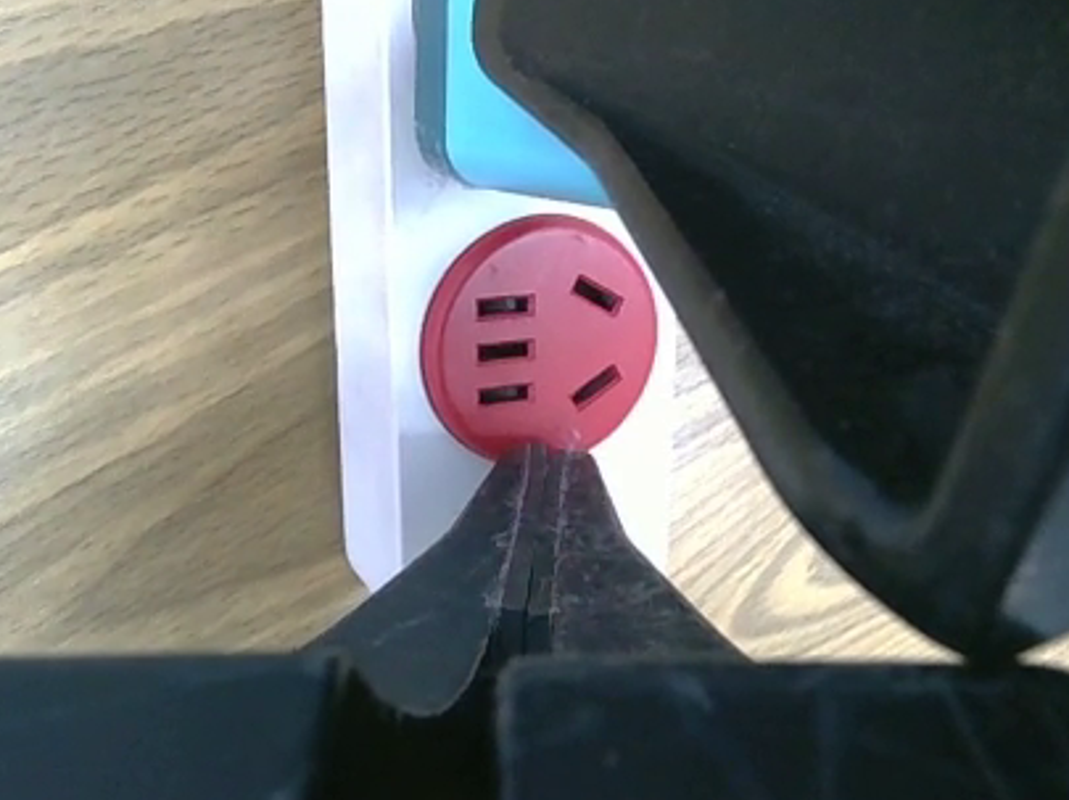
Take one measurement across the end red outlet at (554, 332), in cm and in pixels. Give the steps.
Actual span ~ 3.3 cm
Edges: (422, 343), (656, 324)
Span in the image = sqrt((656 - 422)**2 + (343 - 324)**2) = 235 px
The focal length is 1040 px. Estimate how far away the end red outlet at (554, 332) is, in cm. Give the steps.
Depth = focal length * actual span / span in the image = 1040 * 3.3 / 235 = 14.6 cm
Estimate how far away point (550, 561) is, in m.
0.099
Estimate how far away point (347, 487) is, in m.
0.156
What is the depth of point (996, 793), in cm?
3.1
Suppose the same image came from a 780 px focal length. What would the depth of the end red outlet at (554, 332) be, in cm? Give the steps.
Depth = focal length * actual span / span in the image = 780 * 3.3 / 235 = 11.0 cm
